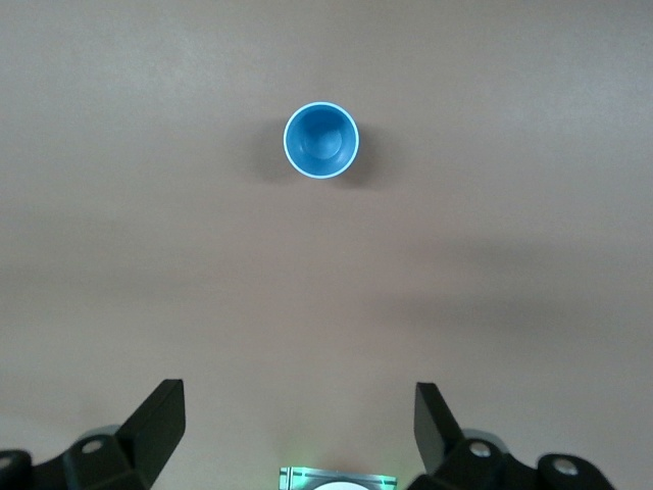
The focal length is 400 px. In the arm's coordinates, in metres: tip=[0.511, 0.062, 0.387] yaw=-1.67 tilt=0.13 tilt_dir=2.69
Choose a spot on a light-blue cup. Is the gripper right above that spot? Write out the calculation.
Light-blue cup: at (320, 135)
Going straight down, the gripper lands at: (331, 222)
Error right in the image ≈ -0.012 m
Error up in the image ≈ 0.115 m
Image right, in the arm's axes = (cos(yaw), sin(yaw)) = (cos(-1.67), sin(-1.67)) = (-0.099, -0.995)
Image up, in the arm's axes = (-sin(yaw), cos(yaw)) = (0.995, -0.099)
Move = error right × image right + error up × image up = -0.012 × (-0.099, -0.995) + 0.115 × (0.995, -0.099) = (0.116, 0.001) m
Target = tip + move = (0.511, 0.062) + (0.116, 0.001) = (0.627, 0.063) m
Length of the move = √(0.116² + 0.001²) = 0.116 m
Lined up (within 0.02 m)? 0.116 ≥ 0.02, so no
